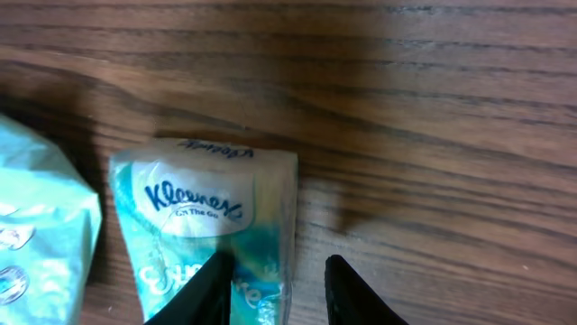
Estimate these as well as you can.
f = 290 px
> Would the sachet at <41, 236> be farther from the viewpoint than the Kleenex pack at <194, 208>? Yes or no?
yes
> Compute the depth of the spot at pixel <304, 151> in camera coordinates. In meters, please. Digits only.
0.098
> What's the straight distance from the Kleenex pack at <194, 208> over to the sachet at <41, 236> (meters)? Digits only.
0.070
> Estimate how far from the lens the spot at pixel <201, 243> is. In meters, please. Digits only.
0.087
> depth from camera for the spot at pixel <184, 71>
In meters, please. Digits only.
0.095
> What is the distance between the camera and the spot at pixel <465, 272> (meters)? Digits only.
0.104
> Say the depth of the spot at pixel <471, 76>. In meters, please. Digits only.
0.082
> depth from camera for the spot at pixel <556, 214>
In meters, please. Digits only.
0.092
